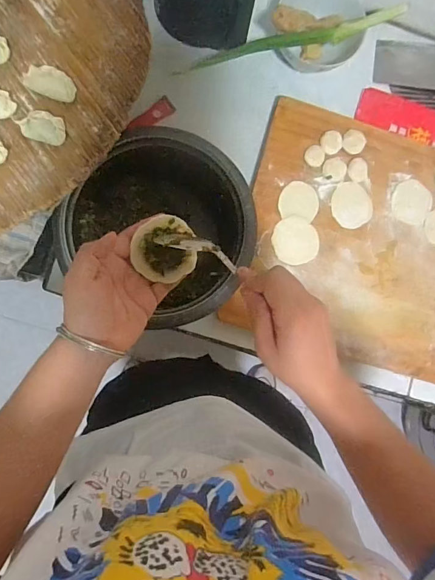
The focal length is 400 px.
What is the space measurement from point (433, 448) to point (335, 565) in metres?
1.19

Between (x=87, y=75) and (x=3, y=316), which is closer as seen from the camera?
(x=87, y=75)

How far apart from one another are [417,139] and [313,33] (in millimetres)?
251

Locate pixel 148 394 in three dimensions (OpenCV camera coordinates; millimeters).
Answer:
(-122, 183, 703)

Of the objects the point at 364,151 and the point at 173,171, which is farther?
the point at 364,151

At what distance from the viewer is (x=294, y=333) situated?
33.3cm

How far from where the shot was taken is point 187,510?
0.27m

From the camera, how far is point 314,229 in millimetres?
639

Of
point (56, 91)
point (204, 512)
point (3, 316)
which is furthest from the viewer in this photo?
point (3, 316)

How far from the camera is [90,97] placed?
1.487 feet

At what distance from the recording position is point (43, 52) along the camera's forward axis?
0.45 m

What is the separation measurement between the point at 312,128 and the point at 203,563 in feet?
2.00

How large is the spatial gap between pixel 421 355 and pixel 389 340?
5.8cm

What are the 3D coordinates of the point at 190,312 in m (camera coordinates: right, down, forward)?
(-0.037, 0.029, 0.531)

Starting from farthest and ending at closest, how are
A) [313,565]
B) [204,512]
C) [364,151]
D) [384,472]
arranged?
1. [364,151]
2. [384,472]
3. [204,512]
4. [313,565]

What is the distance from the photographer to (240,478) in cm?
33.5

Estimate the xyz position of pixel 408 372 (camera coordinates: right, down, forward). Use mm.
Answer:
(302, 130, 651)

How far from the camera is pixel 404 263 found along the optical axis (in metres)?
0.66

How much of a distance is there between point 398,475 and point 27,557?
0.28m

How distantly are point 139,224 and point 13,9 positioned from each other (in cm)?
31.1

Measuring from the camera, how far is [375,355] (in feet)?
2.10

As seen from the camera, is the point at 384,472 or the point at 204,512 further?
the point at 384,472

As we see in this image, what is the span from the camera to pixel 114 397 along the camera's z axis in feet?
2.27
